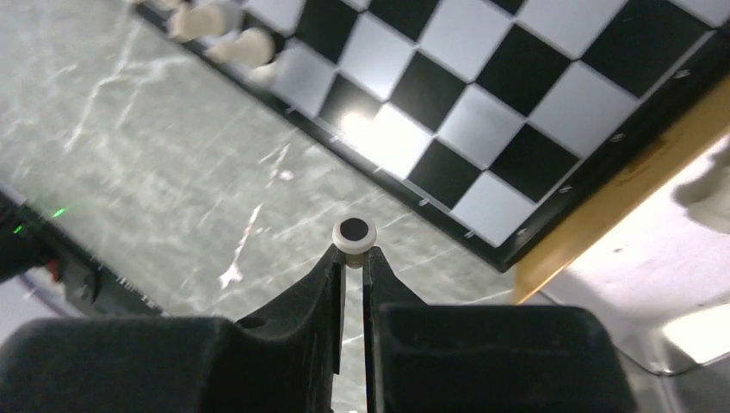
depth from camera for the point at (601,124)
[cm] Approximately 16.6 centimetres.
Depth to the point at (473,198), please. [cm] Approximately 20.3 centimetres.
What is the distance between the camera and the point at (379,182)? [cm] Approximately 22.1 centimetres.
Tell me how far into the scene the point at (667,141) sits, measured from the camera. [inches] Approximately 6.0 inches.
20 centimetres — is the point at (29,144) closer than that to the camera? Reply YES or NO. NO.
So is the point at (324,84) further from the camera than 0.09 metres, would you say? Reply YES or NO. YES.
